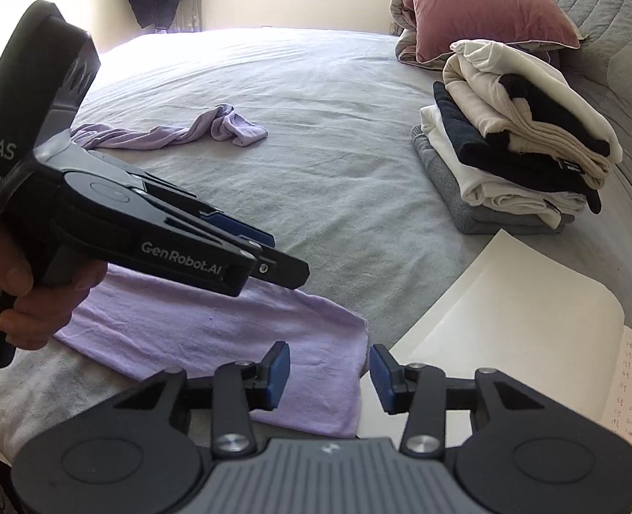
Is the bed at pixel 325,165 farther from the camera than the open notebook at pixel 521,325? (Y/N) Y
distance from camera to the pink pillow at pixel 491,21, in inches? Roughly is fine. Around 20 in.
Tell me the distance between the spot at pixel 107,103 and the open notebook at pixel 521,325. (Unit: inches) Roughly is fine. Roughly 34 in in a straight line.
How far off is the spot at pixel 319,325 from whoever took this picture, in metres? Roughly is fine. It's roughly 0.20 m from the lens.
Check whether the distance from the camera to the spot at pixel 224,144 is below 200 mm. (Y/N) N
